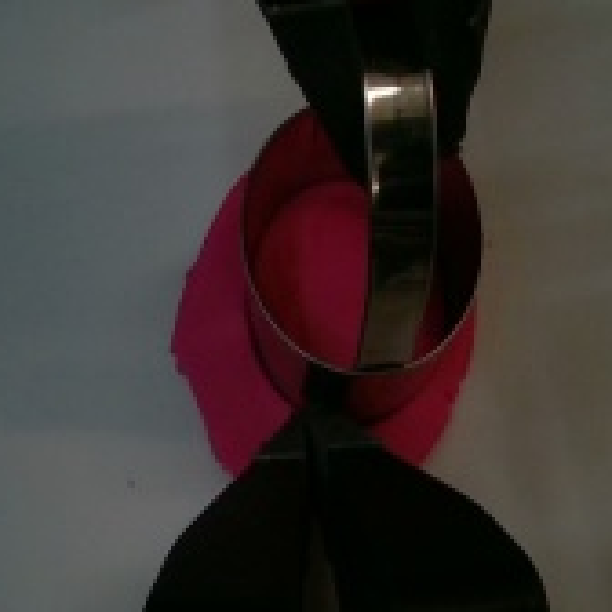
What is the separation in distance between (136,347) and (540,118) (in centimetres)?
13.3

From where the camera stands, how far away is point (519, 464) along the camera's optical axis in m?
0.144

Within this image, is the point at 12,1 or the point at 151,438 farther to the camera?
the point at 12,1

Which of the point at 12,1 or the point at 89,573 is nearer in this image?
the point at 89,573

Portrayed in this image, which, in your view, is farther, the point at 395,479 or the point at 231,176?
the point at 231,176

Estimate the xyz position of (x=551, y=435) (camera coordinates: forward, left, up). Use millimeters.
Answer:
(147, -64, -25)

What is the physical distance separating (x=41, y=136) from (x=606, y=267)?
18.0 centimetres

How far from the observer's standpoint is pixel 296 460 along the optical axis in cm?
11.5

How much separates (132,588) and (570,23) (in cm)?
18.5

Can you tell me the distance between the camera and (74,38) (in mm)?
207

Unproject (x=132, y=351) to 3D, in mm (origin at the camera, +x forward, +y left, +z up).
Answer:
(165, 50, -10)

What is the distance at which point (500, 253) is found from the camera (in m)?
0.165

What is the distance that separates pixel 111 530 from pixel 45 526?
18 mm

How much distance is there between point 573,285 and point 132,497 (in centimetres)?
12.9

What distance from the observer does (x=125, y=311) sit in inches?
6.69

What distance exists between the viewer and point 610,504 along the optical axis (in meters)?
0.140

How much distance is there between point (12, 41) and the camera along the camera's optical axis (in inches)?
8.24

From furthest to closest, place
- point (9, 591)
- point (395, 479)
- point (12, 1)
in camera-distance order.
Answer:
point (12, 1)
point (9, 591)
point (395, 479)

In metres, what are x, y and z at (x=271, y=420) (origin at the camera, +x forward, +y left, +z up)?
(0.141, 0.009, -0.021)

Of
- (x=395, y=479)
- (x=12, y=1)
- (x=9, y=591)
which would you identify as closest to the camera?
(x=395, y=479)

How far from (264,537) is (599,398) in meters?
0.105

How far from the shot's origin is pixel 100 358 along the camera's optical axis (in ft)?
0.542

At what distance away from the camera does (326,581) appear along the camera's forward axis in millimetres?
133
